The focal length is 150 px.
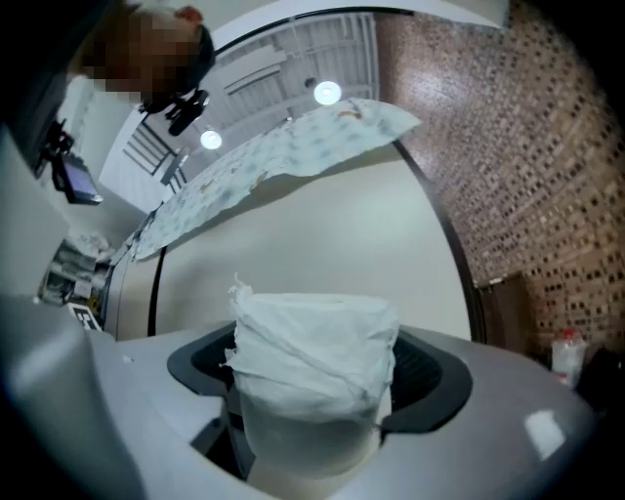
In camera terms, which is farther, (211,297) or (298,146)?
(298,146)

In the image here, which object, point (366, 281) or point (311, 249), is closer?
point (366, 281)

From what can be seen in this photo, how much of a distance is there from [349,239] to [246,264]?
0.20m

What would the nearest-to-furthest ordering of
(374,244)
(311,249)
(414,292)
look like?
(414,292)
(374,244)
(311,249)

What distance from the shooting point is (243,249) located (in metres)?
0.29

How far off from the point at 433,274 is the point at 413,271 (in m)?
0.03

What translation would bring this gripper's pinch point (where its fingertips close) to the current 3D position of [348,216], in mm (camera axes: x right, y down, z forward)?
(64, -108, 132)

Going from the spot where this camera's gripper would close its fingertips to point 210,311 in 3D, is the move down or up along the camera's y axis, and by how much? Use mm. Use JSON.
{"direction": "down", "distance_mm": 81}

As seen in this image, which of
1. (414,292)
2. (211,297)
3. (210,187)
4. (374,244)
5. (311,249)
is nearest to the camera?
(414,292)

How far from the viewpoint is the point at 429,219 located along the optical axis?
18.8 cm

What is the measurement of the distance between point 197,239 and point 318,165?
0.41 m

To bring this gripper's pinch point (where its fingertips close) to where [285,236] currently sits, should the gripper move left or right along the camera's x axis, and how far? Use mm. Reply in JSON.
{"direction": "left", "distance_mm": 44}

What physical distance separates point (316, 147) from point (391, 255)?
31.5 cm

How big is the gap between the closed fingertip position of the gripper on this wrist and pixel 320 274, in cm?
11.5

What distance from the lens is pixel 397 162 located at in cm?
24.2

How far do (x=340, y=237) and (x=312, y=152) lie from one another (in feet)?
0.80

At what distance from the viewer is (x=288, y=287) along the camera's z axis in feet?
0.75

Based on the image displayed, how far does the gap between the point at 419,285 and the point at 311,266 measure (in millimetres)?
157

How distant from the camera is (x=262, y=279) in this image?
0.25 metres

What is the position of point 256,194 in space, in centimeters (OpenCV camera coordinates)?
(-13.6, -13.0, 32.5)

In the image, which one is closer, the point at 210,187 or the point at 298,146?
the point at 298,146

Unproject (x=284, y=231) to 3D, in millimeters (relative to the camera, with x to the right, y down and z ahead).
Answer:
(-54, -33, 271)

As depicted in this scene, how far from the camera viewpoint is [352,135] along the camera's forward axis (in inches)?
11.00

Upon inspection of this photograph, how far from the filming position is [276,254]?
25.9cm

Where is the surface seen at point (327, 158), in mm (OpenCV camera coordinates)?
(31, -198, 291)

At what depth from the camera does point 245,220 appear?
326 mm

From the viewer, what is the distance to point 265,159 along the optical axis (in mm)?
374
